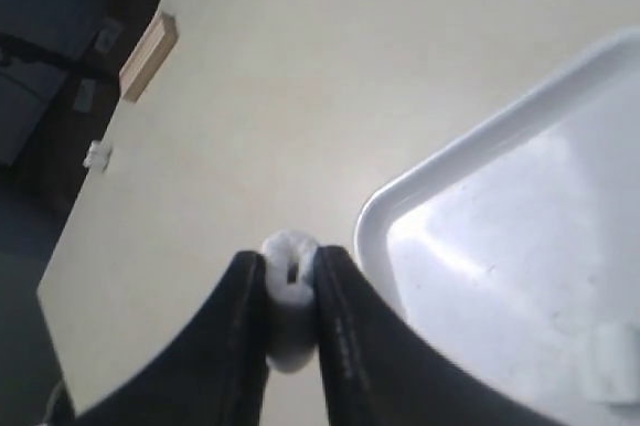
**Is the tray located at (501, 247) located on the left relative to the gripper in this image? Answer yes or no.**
no

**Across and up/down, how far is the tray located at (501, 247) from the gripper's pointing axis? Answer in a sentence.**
Move the gripper 103 mm to the right and 64 mm down.

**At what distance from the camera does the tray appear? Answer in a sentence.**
Its depth is about 260 mm.

